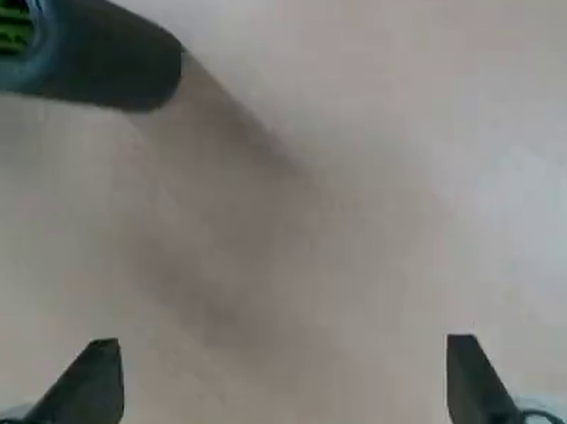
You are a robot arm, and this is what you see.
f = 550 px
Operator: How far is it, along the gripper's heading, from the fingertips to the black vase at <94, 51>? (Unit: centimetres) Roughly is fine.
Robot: 26 centimetres ahead.
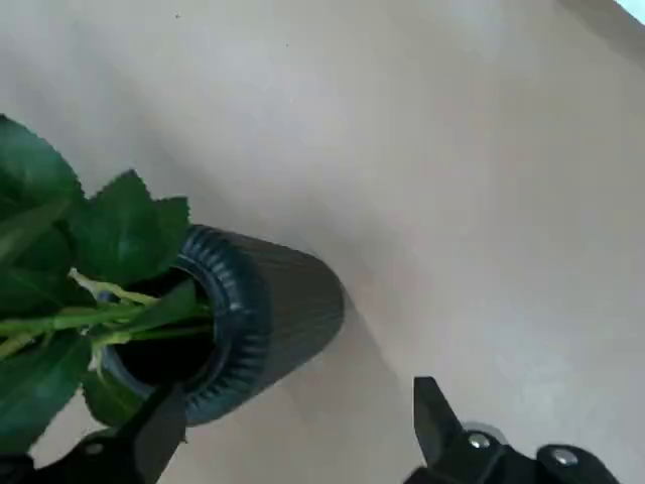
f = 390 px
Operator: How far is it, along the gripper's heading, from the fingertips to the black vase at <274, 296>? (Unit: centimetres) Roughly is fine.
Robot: 5 centimetres ahead.
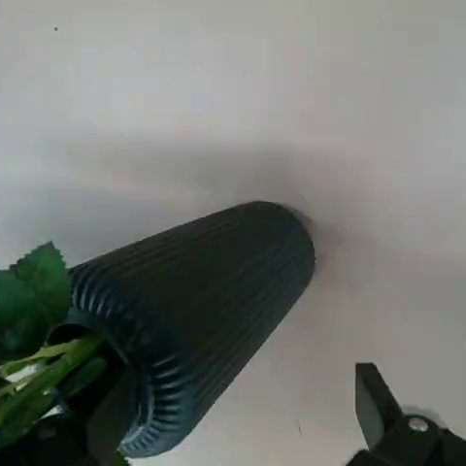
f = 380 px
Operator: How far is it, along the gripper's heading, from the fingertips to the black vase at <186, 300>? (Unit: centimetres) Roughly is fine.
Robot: 2 centimetres ahead.
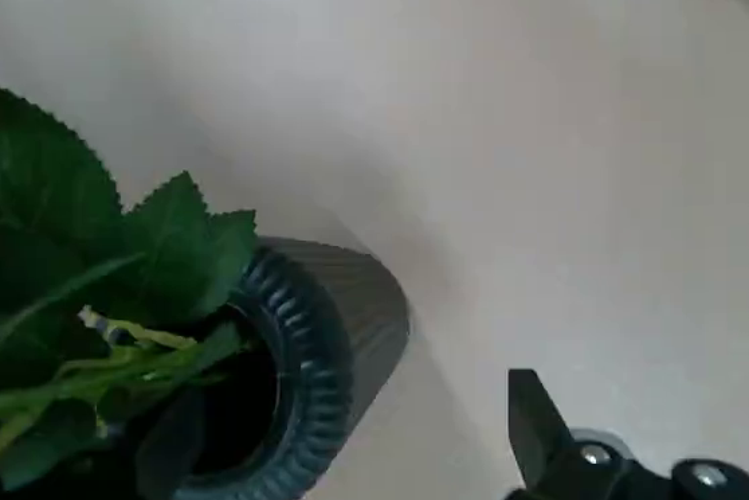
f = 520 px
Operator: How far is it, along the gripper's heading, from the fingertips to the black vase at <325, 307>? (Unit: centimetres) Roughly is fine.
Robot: 3 centimetres ahead.
